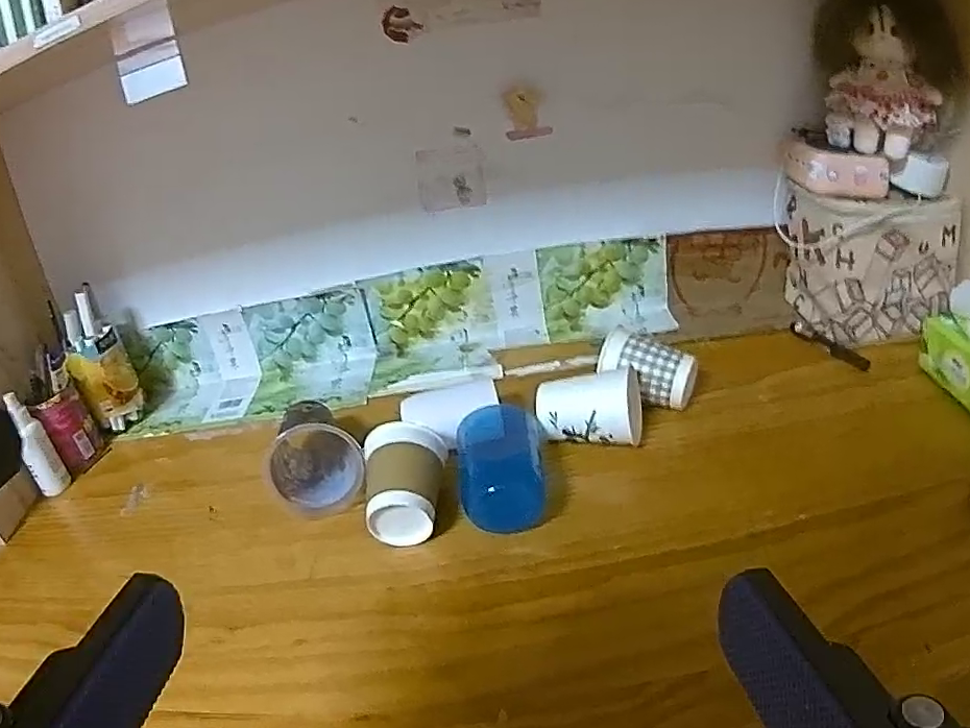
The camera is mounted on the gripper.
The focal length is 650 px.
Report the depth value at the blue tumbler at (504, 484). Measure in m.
0.475m from the camera.
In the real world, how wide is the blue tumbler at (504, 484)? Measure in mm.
66mm or so.
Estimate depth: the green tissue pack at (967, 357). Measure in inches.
I'd estimate 18.4in.
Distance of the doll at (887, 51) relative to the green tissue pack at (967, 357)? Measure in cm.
I'd say 32.4cm.
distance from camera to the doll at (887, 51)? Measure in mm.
488mm, roughly.
